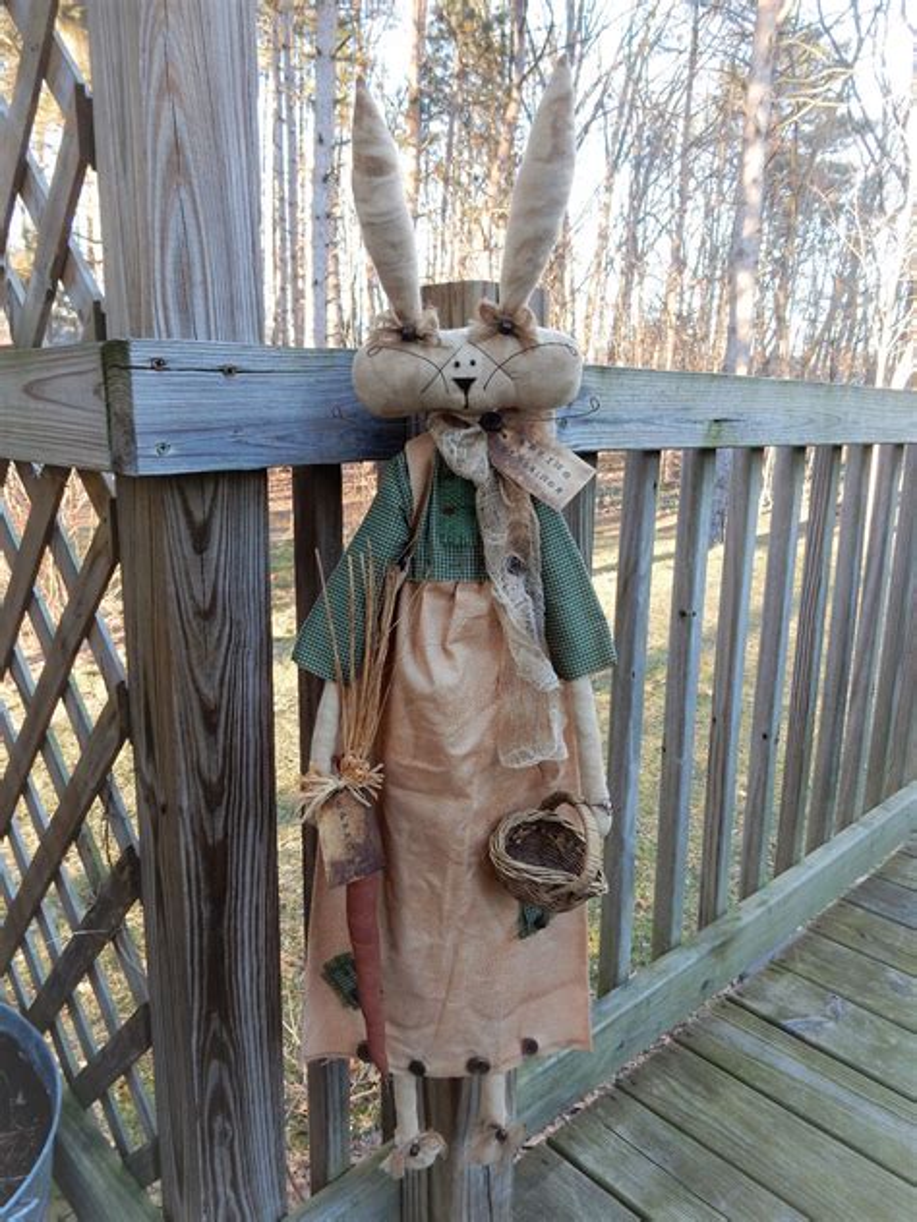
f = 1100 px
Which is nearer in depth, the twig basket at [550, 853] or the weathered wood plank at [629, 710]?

The twig basket.

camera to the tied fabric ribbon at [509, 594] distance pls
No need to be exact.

0.99 m.

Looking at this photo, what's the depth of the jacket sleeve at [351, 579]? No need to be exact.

1.00 m.

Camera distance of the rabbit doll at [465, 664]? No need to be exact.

1.00 m.

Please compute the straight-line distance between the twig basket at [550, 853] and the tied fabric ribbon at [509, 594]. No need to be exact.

0.26 m.

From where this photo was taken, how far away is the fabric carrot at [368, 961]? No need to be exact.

1.01 m.

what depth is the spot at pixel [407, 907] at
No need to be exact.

1.04 m.

